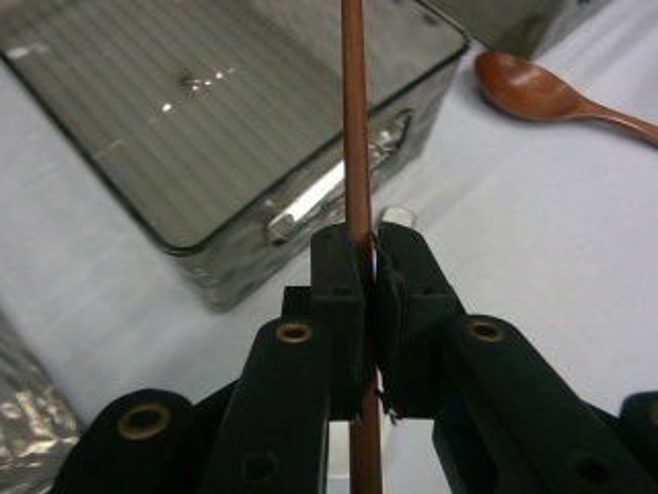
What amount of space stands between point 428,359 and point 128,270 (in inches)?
7.16

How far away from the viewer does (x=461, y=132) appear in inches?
10.42

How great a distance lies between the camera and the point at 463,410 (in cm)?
6.8

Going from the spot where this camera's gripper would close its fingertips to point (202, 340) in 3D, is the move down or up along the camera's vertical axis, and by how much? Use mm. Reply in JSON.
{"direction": "down", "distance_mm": 36}

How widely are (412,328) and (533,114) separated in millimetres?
230

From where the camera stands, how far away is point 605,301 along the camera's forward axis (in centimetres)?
22.6

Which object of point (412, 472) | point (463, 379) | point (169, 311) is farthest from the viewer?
point (169, 311)

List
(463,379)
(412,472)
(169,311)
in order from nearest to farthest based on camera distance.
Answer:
(463,379) < (412,472) < (169,311)

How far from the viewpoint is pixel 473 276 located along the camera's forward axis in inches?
8.95

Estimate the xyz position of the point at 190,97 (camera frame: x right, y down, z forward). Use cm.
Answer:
(-8.2, -8.8, 26.3)

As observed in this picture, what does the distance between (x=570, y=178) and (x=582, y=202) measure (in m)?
0.016

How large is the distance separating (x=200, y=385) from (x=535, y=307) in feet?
0.541

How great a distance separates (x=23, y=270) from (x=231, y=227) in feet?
0.448

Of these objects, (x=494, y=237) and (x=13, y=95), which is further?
(x=13, y=95)

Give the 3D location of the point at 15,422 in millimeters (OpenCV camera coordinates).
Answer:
(-99, 56, 138)

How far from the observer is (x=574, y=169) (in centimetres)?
25.8

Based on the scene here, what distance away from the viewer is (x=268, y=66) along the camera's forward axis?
0.275m

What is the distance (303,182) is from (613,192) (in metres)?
0.191

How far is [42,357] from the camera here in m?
0.199

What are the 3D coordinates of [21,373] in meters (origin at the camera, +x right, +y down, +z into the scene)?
(-0.125, 0.051, 0.177)

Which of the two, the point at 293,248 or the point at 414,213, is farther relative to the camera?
the point at 414,213

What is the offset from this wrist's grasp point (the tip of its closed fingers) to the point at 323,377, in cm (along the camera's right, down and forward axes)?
(-0.8, 1.1, -5.1)

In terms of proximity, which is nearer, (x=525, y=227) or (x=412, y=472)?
(x=412, y=472)

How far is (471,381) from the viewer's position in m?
0.064

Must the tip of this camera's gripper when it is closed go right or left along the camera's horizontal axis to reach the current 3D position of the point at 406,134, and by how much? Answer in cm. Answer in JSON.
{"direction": "right", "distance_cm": 2.9}

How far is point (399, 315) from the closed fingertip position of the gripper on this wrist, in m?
0.035

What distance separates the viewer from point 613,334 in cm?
21.9
